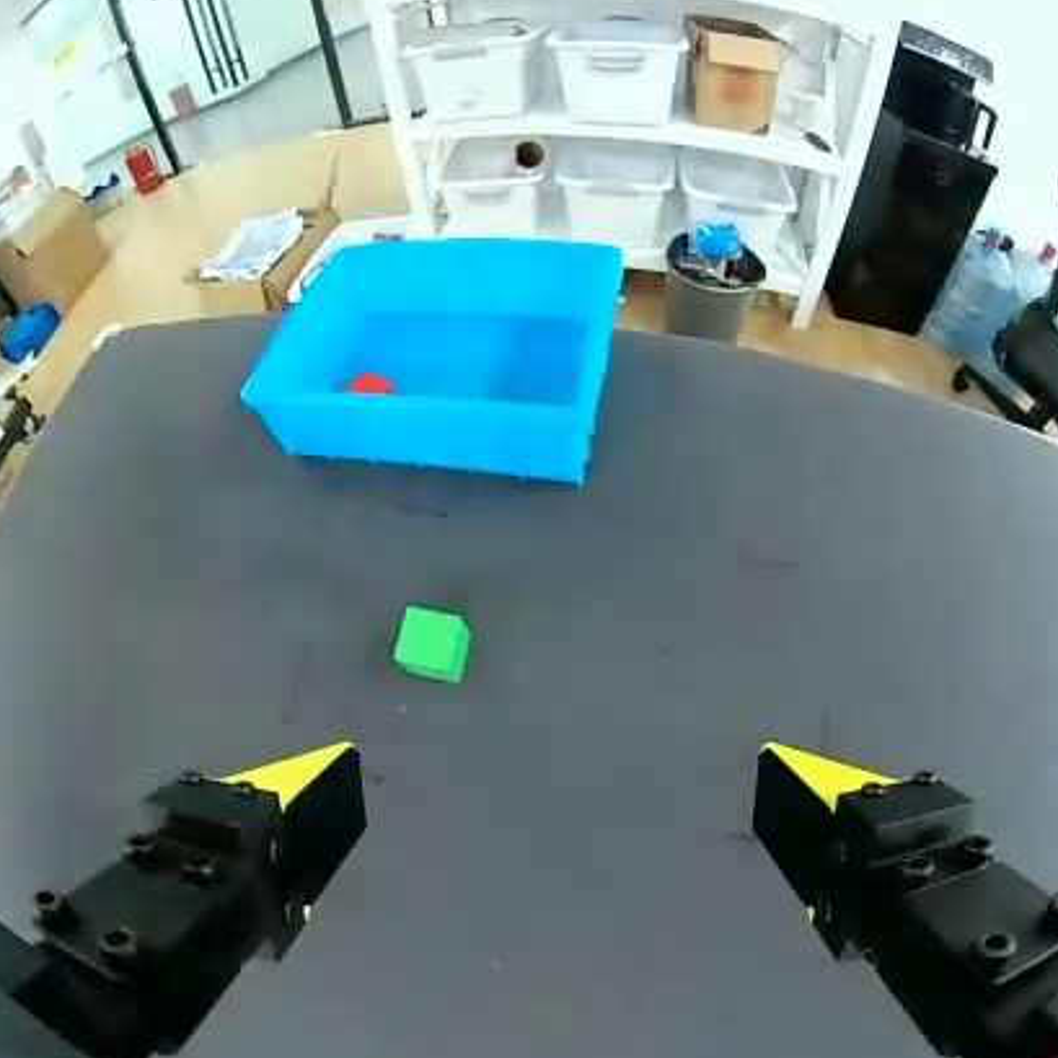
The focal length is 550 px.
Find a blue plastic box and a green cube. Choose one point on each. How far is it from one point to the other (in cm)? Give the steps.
Blue plastic box: at (490, 332), depth: about 39.2 cm
Green cube: at (433, 645), depth: about 26.4 cm
Offset in the image plane: about 21.9 cm
Depth offset = 39.2 - 26.4 = 12.8 cm
Total distance = sqrt(offset in the image plane^2 + depth offset^2) = sqrt(21.9^2 + 12.8^2) = 25.4 cm
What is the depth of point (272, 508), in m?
0.333
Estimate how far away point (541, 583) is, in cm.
31.0
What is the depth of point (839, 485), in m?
0.338
